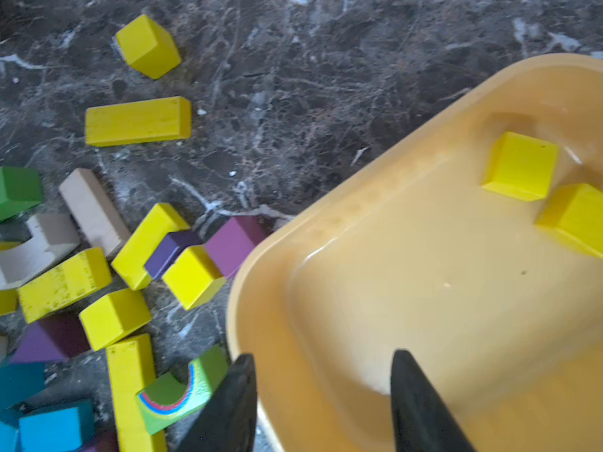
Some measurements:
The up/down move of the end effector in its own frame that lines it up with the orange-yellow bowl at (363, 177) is 8 millimetres up.
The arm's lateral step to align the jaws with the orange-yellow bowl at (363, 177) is 20 millimetres to the right.
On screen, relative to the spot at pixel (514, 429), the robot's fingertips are higher.
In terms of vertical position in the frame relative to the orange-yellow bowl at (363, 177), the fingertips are further down.
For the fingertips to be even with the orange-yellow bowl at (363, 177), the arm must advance 99 millimetres.
